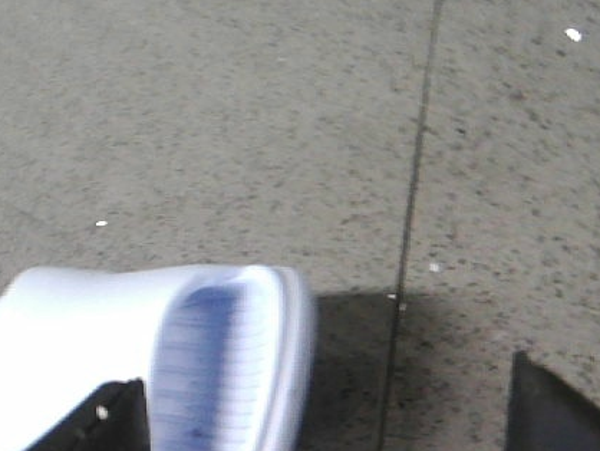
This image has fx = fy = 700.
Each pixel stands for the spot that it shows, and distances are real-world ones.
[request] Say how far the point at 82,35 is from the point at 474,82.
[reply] 0.363 m.
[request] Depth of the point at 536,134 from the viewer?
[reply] 0.281 m.
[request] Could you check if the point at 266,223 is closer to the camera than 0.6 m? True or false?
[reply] True.
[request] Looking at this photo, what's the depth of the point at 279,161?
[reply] 0.361 m.
